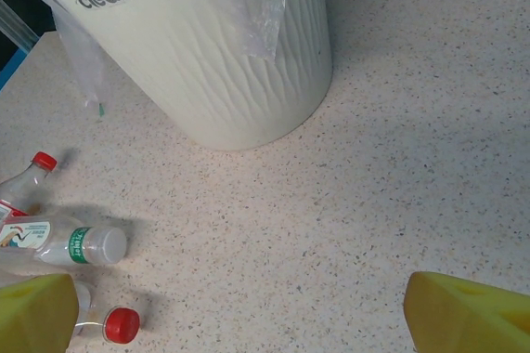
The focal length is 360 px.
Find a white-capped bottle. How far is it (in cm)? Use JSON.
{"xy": [58, 241], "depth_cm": 39.3}
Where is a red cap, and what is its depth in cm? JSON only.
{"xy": [122, 324], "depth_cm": 32.5}
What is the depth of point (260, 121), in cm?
38.4
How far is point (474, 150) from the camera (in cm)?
33.3
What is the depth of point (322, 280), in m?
0.322
